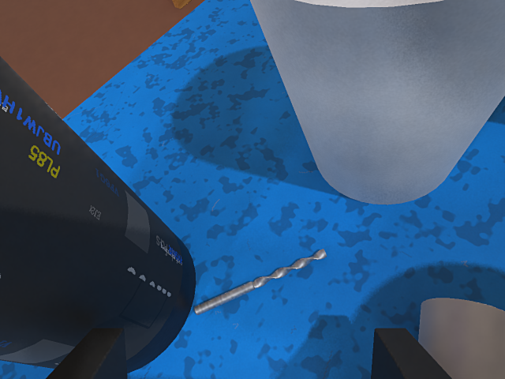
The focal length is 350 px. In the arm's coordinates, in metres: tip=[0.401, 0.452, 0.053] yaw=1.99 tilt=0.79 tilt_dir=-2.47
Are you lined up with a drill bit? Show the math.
Drill bit: pixel (256, 283)
Spot straight below the gripper: (269, 367)
Error right in the image ≈ -0.004 m
Error up in the image ≈ 0.031 m
Image right, in the arm's axes = (cos(yaw), sin(yaw)) = (cos(1.99), sin(1.99)) = (-0.407, 0.913)
Image up, in the arm's axes = (-sin(yaw), cos(yaw)) = (-0.913, -0.407)
Move = error right · image right + error up · image up = -0.004 · (-0.407, 0.913) + 0.031 · (-0.913, -0.407) = (-0.027, -0.016) m
Goal = tip + move = (0.401, 0.452) + (-0.027, -0.016) = (0.374, 0.436) m
Length of the move = √((-0.027)² + (-0.016)²) = 0.031 m
Lined up (within 0.02 m)? 0.031 ≥ 0.02, so no
